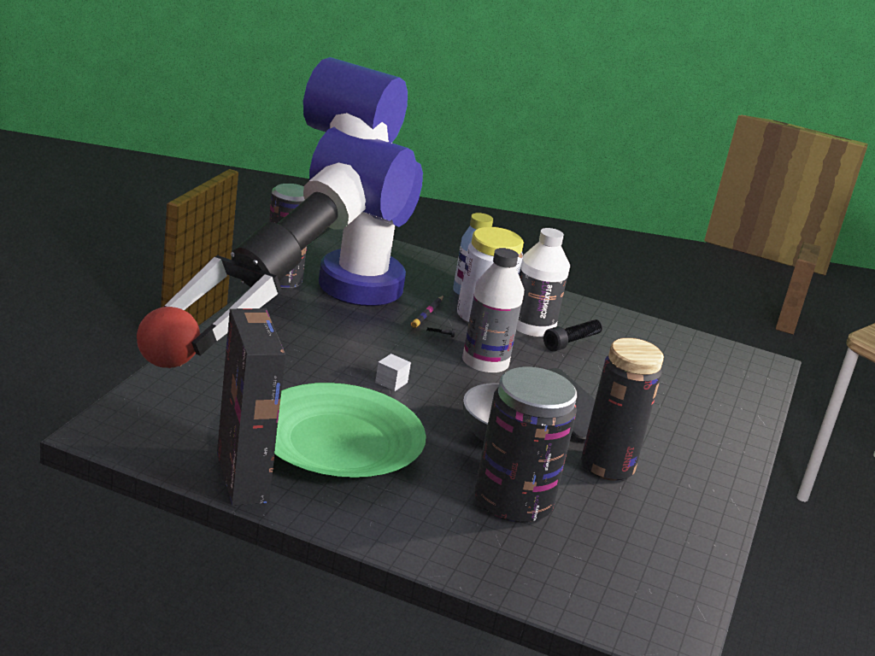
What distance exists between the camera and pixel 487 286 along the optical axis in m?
1.539

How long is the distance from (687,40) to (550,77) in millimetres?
476

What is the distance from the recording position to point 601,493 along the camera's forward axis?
1380mm

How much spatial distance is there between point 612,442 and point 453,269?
1.748 feet

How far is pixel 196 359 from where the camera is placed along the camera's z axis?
1501mm

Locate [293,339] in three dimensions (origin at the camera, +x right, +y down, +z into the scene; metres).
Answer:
(-0.179, 0.014, 1.580)

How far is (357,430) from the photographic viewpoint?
4.621 feet

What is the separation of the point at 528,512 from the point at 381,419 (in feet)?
0.724

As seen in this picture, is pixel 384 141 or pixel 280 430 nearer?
pixel 280 430

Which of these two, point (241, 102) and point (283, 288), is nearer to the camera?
point (283, 288)

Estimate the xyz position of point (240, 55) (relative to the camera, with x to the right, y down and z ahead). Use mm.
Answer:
(-683, -943, 4396)

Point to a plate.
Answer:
(346, 430)

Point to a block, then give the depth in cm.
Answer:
[392, 372], 149.8 cm

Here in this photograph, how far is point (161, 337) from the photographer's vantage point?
4.228ft

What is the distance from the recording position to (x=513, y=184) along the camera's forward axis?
4566 millimetres

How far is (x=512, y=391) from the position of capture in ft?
4.123

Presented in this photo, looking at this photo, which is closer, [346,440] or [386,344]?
[346,440]

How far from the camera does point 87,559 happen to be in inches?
101.07

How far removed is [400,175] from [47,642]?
1331mm
